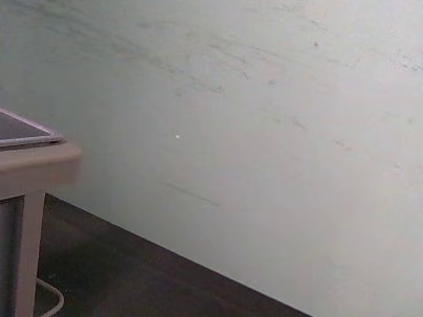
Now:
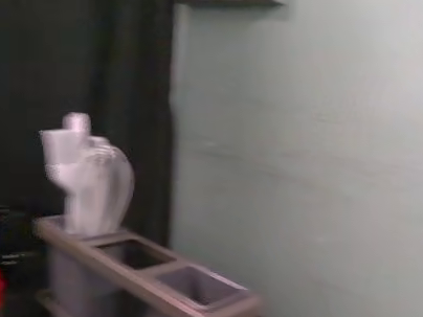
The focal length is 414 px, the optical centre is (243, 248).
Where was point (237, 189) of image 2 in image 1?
[77, 65]
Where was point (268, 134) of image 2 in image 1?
out of view
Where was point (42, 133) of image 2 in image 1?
out of view
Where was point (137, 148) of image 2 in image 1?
out of view
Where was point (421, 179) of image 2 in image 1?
[298, 74]
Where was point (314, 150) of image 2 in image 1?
[179, 22]
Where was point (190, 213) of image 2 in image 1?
[11, 93]
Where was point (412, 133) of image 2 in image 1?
[294, 16]
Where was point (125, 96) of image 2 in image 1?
out of view
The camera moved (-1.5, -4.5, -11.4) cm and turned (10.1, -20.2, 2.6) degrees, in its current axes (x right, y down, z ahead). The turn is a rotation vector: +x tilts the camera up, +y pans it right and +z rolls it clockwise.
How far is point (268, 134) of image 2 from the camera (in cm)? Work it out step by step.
Same point in image 1: out of view, so can't triangulate
Estimated depth ≈ 87.1 cm
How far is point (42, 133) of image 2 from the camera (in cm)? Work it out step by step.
Same point in image 1: out of view, so can't triangulate
Estimated depth ≈ 88.3 cm
